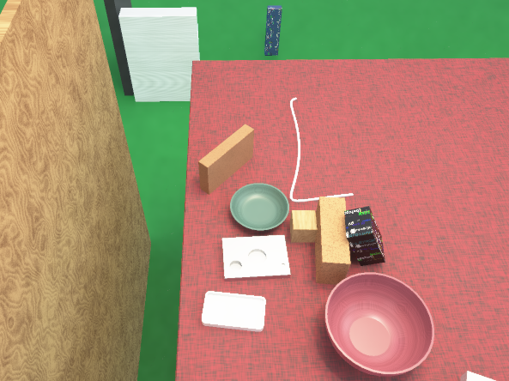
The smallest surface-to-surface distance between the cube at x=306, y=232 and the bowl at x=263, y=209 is 0.6 cm.
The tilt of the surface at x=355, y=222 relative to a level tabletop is 26°.
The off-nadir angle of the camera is 39°.
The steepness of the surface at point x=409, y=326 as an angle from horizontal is 51°.
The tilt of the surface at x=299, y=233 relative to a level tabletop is 89°.
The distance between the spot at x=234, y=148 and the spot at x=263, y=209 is 12.7 cm.
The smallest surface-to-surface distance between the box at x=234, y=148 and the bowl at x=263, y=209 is 4.4 cm.
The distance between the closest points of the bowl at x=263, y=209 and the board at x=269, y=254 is 1.0 cm.
